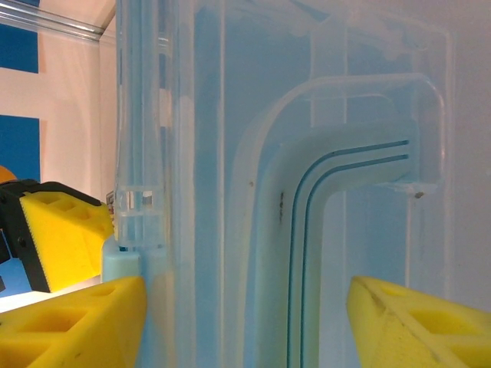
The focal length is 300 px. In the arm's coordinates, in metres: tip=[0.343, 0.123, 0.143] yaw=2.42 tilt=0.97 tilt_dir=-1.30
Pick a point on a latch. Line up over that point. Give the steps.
Latch: at (123, 264)
Where the gripper would land: (422, 241)
Offset right in the image ≈ -0.026 m
Offset up in the image ≈ 0.008 m, ignoring height (the point only appears below the landing spot because of the viewpoint)
Image right, in the arm's axes = (cos(yaw), sin(yaw)) = (cos(2.42), sin(2.42)) = (-0.751, 0.661)
Image up, in the arm's axes = (-sin(yaw), cos(yaw)) = (-0.661, -0.751)
Move = offset right × image right + offset up × image up = -0.026 × (-0.751, 0.661) + 0.008 × (-0.661, -0.751) = (0.014, -0.023) m
New position = tip + move = (0.343, 0.123) + (0.014, -0.023) = (0.357, 0.100) m
Distance to move = √(0.014² + (-0.023)²) = 0.027 m
Lined up before the move (within 0.02 m)? 0.027 ≥ 0.02, so no
